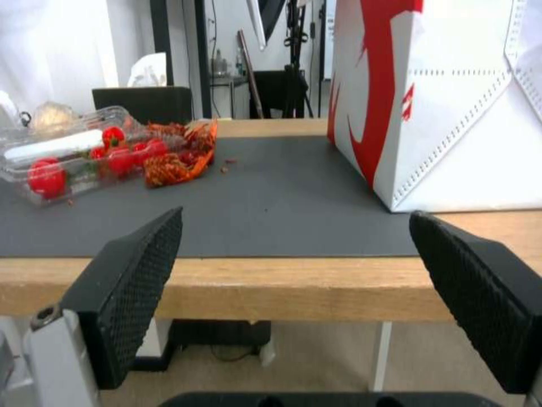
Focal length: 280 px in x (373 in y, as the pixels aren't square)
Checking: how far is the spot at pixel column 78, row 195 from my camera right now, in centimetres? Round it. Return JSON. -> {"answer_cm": 32}
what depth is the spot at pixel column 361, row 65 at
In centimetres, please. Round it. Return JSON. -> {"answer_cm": 31}
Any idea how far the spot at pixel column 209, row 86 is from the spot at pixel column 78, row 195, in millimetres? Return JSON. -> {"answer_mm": 1202}
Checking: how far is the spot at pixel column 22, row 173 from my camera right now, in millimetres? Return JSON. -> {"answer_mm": 285}
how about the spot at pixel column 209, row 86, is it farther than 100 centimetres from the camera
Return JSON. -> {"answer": true}
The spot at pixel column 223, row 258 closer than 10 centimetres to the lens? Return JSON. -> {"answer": false}
